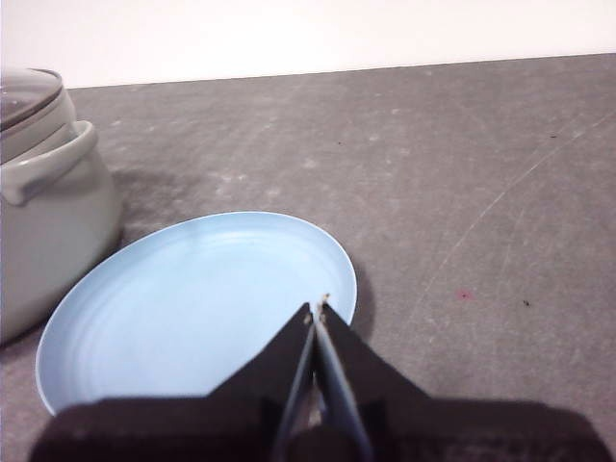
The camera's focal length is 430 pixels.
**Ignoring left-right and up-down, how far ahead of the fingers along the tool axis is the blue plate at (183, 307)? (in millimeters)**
152 mm or so.

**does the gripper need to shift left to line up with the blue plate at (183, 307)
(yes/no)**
yes

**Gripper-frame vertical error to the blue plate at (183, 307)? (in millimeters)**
The gripper should go 90 mm down.

